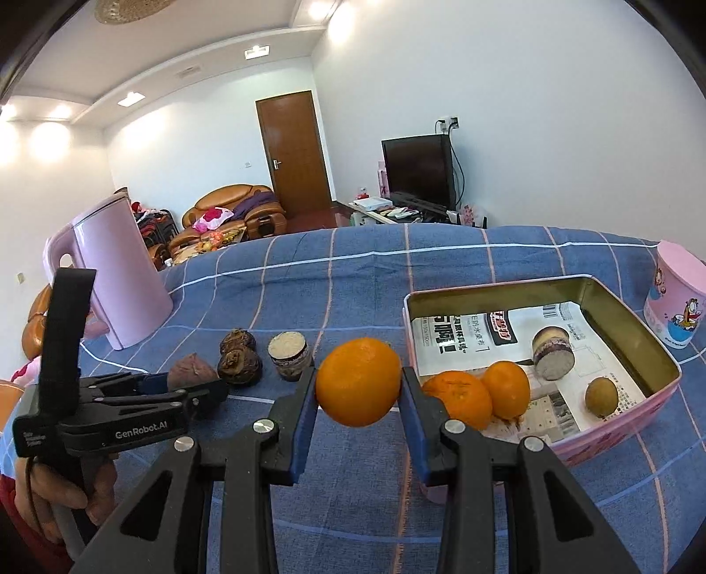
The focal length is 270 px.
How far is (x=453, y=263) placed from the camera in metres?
0.273

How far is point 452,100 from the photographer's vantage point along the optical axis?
3.832 ft

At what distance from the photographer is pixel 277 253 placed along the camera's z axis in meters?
0.335

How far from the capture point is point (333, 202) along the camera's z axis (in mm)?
4246

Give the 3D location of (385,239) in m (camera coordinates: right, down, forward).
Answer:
(0.034, -0.074, 0.303)

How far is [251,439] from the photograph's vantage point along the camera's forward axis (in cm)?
6.8

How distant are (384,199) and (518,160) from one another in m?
1.246

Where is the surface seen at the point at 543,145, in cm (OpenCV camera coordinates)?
(79.6, -67.1, 79.5)

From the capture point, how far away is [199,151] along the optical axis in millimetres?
3106

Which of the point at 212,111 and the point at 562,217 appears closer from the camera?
the point at 562,217

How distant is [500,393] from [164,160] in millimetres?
4665

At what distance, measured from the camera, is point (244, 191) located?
3335 mm

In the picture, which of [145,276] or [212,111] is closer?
[145,276]

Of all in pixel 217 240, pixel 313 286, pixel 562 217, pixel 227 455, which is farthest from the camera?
pixel 217 240

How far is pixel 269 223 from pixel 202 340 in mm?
3044

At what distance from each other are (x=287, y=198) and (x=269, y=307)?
4141mm

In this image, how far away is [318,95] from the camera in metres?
3.258
